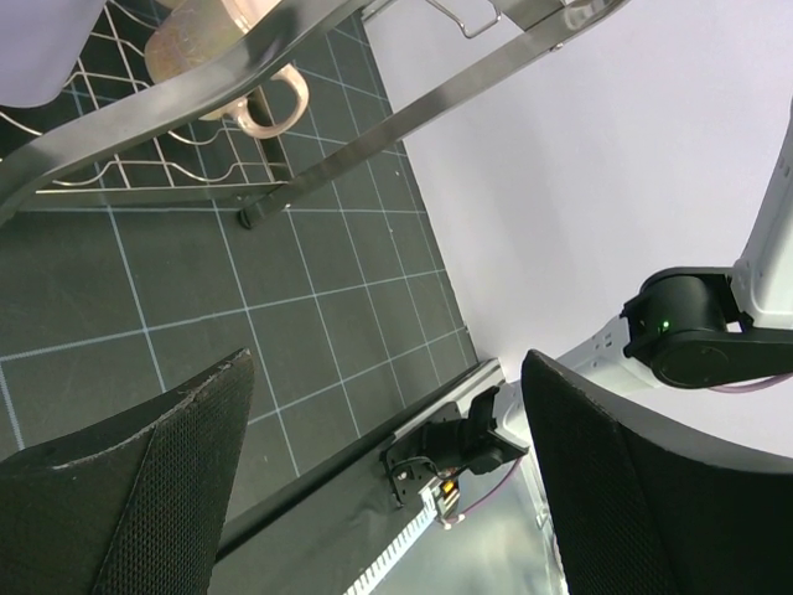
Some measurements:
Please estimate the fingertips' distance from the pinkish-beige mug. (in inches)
14.3 inches

